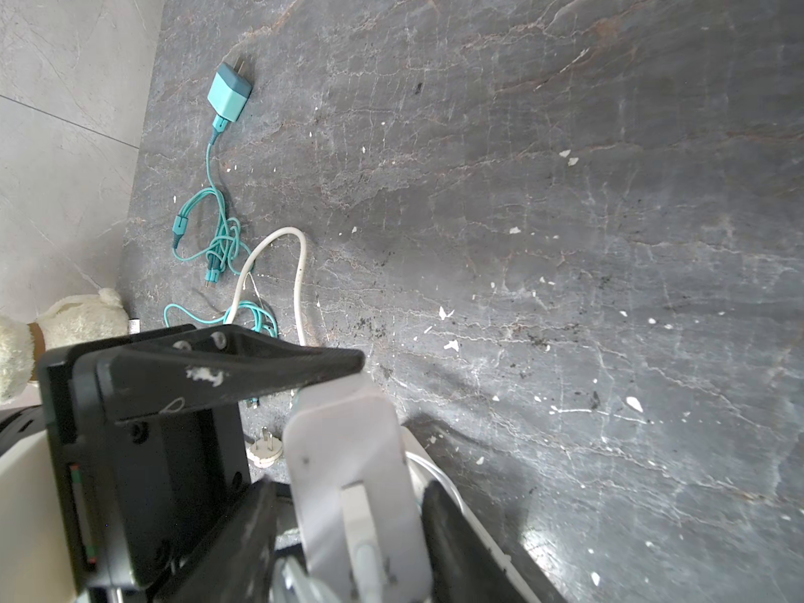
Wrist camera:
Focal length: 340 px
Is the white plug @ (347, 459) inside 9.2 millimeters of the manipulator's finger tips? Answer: No
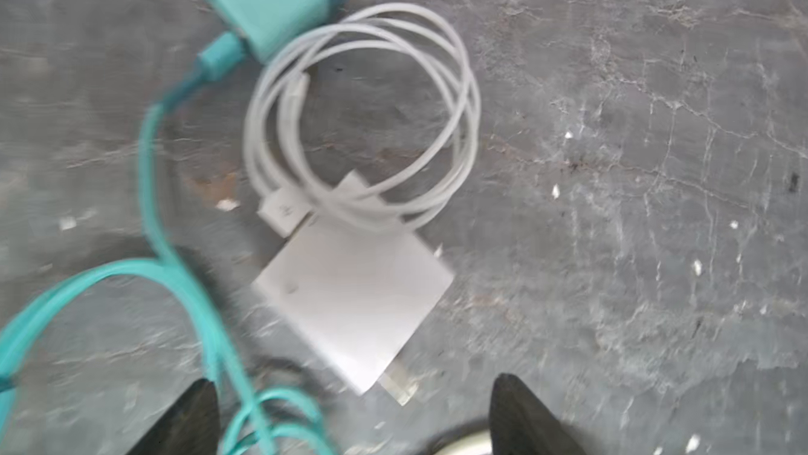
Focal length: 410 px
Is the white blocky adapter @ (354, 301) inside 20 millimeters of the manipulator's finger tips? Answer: No
